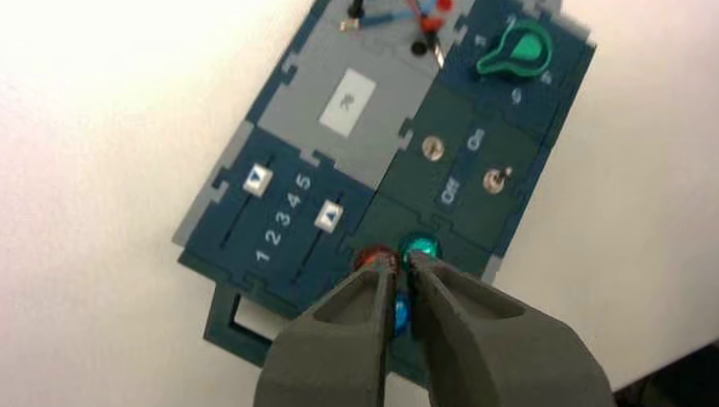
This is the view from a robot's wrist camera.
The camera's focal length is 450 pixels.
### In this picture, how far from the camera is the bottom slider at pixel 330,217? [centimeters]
About 32.2 centimeters

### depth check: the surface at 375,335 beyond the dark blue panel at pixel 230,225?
No

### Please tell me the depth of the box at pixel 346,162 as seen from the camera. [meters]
About 0.331 meters

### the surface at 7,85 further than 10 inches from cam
Yes

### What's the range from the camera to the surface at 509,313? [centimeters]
About 9.2 centimeters

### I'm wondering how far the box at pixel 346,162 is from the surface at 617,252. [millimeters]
About 302 millimeters

